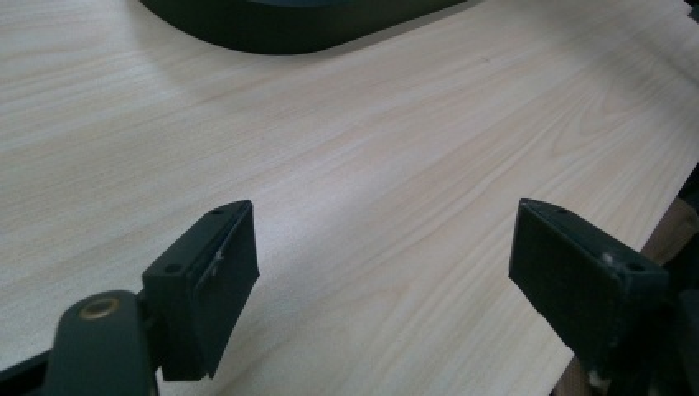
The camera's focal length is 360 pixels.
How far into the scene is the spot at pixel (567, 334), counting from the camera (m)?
Around 0.078 meters.
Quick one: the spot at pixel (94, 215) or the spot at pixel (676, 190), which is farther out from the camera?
The spot at pixel (676, 190) is farther.
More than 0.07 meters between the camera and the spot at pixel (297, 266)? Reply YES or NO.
YES
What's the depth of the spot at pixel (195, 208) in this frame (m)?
0.142 meters.
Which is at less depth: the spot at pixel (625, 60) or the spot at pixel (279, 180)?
The spot at pixel (279, 180).
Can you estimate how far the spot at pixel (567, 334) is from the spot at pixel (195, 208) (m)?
0.129 meters or so.
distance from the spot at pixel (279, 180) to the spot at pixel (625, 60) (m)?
The distance is about 0.337 meters.
